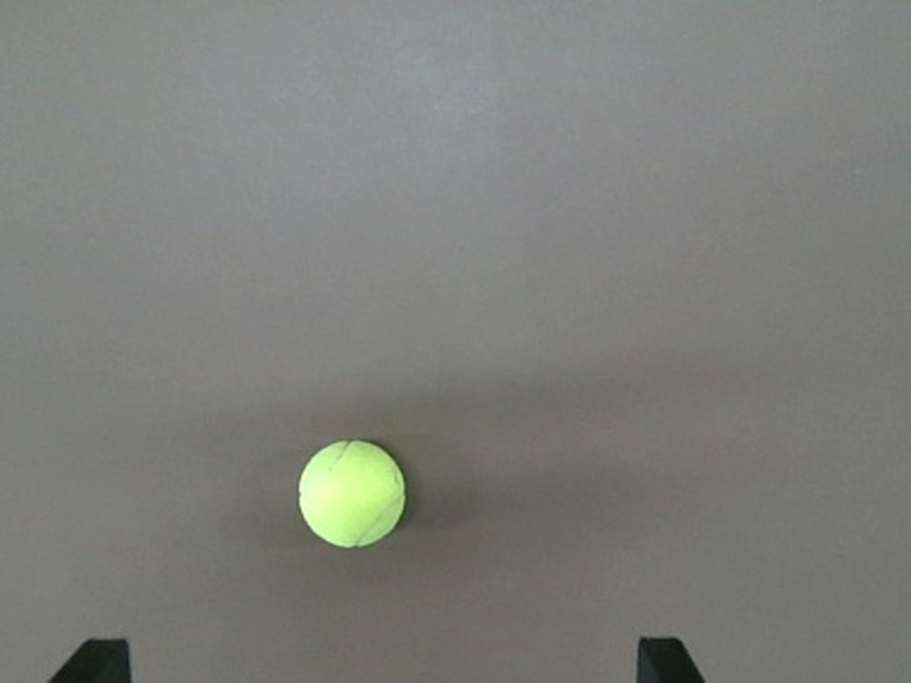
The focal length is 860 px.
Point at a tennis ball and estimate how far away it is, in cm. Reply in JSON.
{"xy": [353, 495], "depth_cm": 51.0}
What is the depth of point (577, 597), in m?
0.567
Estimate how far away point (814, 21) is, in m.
0.512
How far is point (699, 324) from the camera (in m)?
0.539
